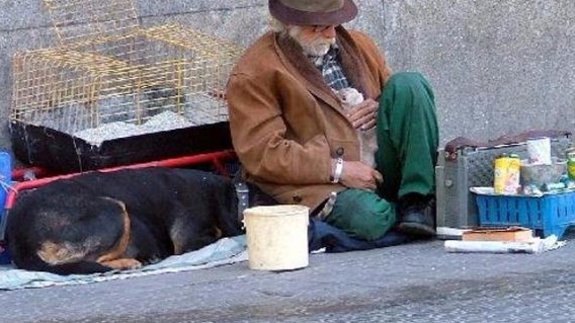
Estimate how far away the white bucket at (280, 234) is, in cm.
1289.8
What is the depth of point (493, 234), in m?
13.523
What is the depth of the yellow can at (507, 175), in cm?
1368.0
